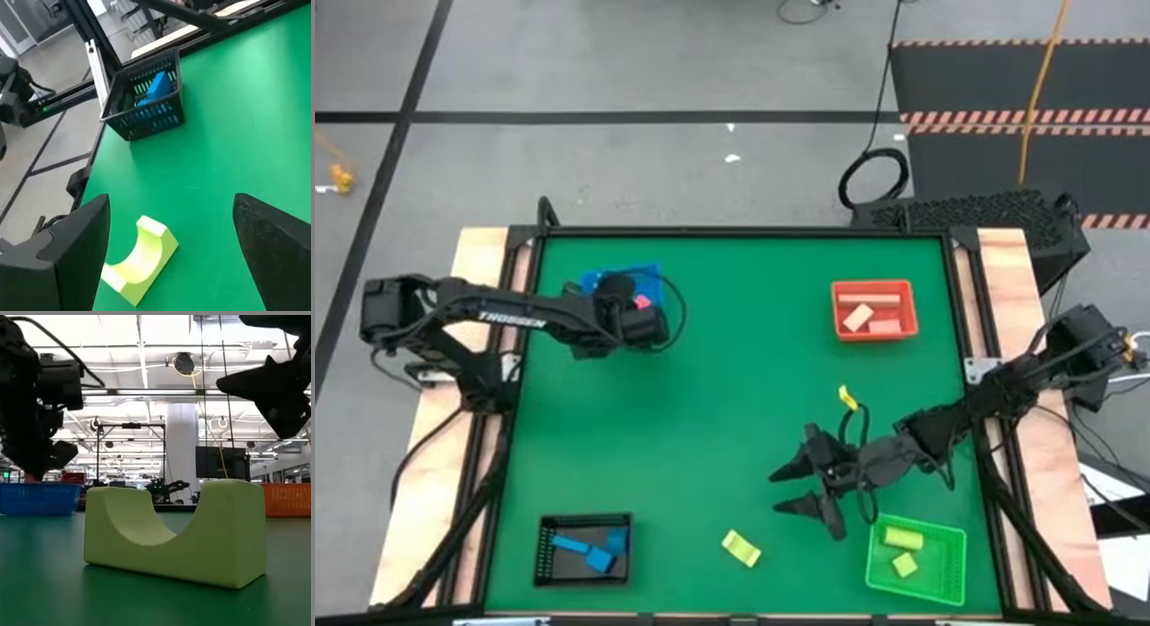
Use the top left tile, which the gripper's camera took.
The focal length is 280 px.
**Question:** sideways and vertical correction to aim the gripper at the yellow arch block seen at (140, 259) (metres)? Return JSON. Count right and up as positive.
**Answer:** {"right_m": -0.014, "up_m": -0.102}

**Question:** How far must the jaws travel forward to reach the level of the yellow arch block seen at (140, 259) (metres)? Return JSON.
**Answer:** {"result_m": 0.086}

